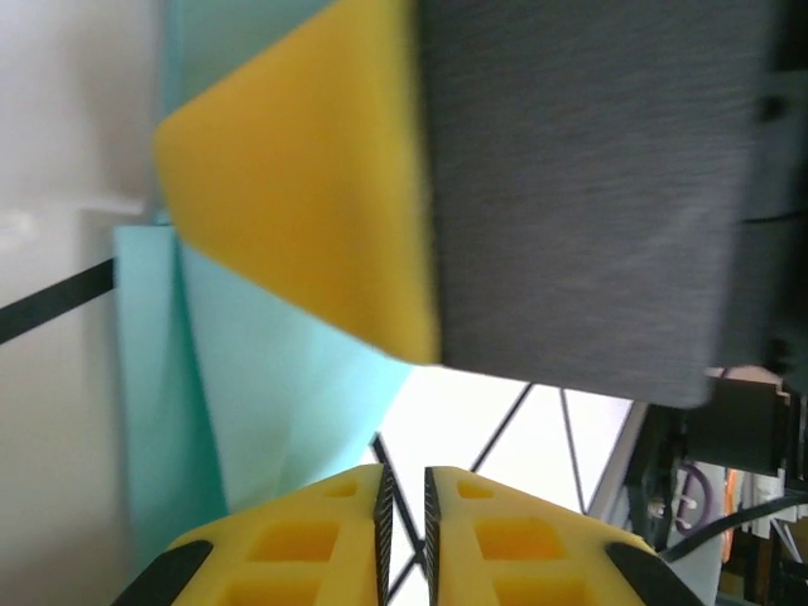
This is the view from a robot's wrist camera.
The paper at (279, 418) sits 3cm from the gripper's fingertips.
